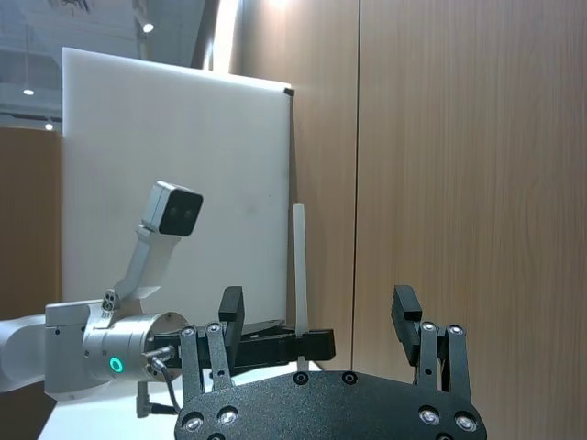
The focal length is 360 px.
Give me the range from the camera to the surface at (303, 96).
roughly 34.5 in
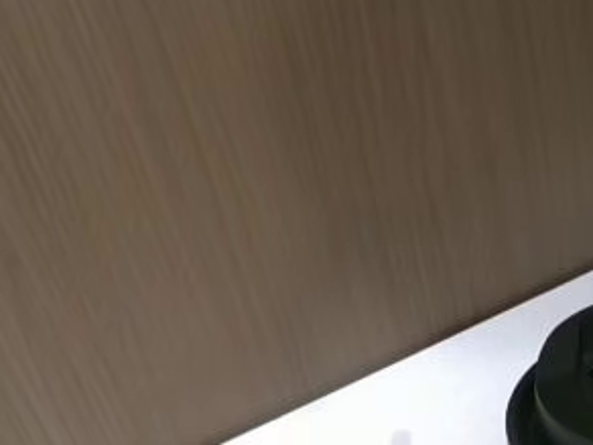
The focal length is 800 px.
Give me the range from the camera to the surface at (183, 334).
roughly 14.9 in
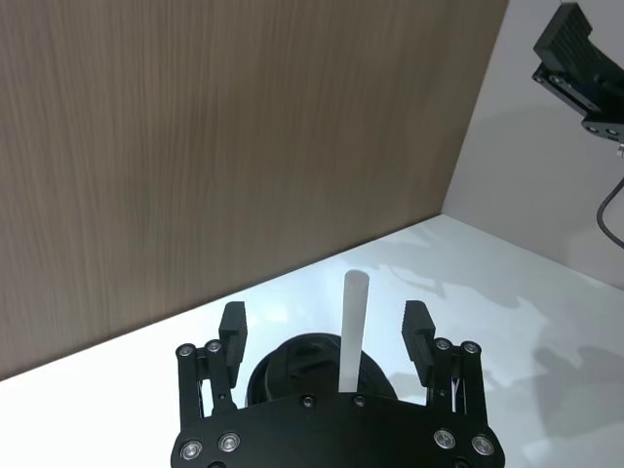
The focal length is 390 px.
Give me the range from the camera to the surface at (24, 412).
roughly 11.1 in
